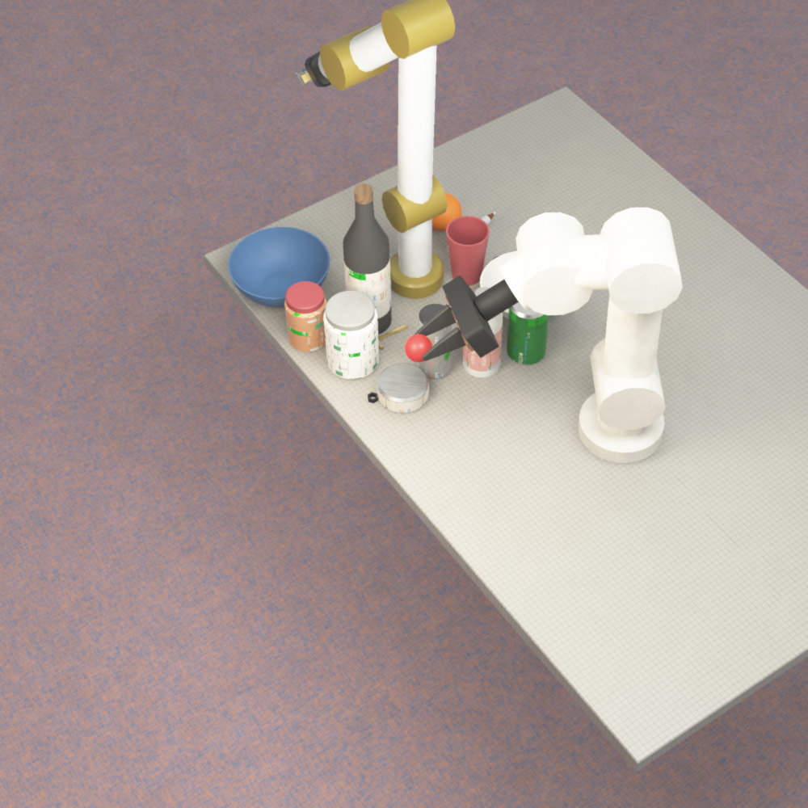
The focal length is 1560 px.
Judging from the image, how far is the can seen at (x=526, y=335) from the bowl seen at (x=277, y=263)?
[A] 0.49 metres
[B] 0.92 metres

[A]

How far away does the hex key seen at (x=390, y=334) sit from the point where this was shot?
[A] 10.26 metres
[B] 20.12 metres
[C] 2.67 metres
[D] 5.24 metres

[C]

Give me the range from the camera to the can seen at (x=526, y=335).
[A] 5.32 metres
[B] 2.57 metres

[B]

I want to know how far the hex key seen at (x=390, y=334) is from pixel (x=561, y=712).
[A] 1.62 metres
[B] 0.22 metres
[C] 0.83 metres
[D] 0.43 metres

[C]

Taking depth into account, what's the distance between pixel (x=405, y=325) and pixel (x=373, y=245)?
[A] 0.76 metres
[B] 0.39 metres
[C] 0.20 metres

[C]

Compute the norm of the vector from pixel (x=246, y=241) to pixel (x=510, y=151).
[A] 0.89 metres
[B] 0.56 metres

[B]

